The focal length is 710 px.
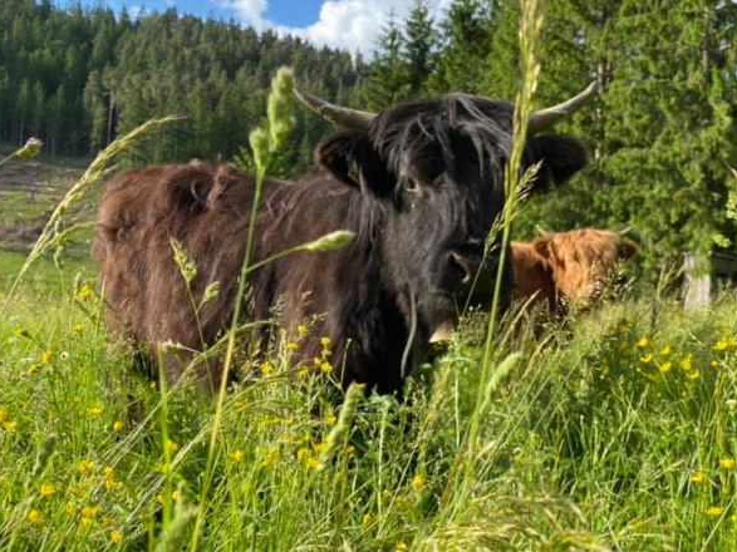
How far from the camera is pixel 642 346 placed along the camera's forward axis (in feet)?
11.0

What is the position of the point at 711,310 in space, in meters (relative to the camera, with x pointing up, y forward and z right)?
(-0.18, 3.70, 1.82)

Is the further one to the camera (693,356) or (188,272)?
(693,356)

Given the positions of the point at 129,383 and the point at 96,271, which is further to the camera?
the point at 96,271

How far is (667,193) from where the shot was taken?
19.1m

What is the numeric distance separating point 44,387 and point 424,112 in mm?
2119

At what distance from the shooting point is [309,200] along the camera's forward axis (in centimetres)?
407

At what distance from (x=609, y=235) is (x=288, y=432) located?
21.3 ft

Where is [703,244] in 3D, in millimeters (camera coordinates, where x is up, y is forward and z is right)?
(800, 17426, 8376)

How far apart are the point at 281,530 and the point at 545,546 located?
1044mm

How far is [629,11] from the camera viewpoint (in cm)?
2133

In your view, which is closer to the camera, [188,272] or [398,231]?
[188,272]

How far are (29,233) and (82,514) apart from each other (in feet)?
169

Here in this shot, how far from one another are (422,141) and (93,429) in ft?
6.35

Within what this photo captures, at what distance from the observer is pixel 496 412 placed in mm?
2353

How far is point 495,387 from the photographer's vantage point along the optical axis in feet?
3.27

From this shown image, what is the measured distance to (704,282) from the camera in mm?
16841

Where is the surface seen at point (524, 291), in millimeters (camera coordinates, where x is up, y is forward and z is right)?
(-162, 7260, 1606)

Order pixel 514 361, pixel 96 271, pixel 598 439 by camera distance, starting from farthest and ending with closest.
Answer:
pixel 96 271 → pixel 598 439 → pixel 514 361

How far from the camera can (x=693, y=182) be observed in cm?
1865

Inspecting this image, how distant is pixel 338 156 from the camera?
363 cm

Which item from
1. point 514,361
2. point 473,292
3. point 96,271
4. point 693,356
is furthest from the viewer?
point 96,271

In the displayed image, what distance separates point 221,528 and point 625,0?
2244cm
